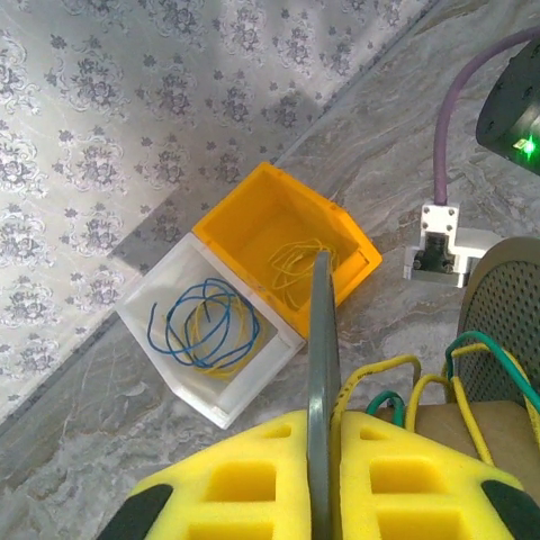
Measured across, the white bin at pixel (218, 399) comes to 4.7 in.
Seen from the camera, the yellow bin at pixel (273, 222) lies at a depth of 22.5 in.
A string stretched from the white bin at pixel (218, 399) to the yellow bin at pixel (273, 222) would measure 9.3 in.
